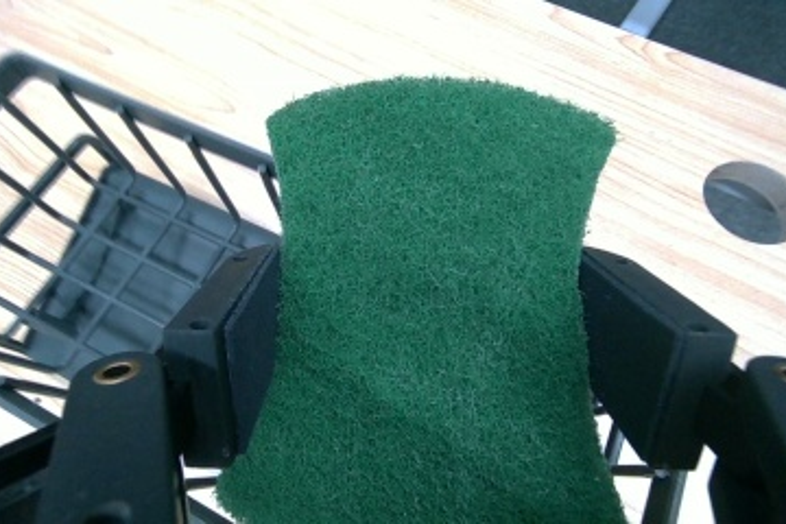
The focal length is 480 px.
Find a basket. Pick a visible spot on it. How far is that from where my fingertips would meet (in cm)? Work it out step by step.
Where the fingertips would meet: pixel (423, 289), depth ≈ 11.2 cm
Basket: pixel (94, 201), depth ≈ 20.3 cm
Forward = object depth - fingertip depth = 20.3 - 11.2 = 9.1 cm
Right of the fingertips ≈ -13.4 cm
Down from the fingertips ≈ -3.2 cm
Total distance = √(forward² + right² + down²) = √(9.1² + (-13.4)² + (-3.2)²) = 16.5 cm
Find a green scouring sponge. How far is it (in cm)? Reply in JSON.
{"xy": [426, 424], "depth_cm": 7.8}
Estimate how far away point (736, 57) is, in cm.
111.8
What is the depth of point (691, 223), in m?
0.242
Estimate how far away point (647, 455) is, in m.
0.072
